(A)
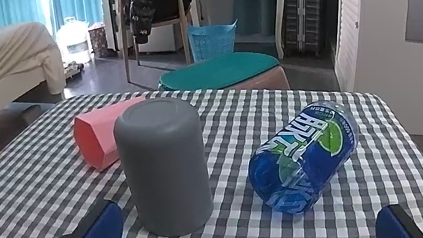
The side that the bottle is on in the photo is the right.
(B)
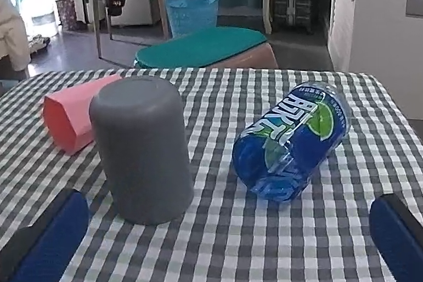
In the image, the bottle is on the right.
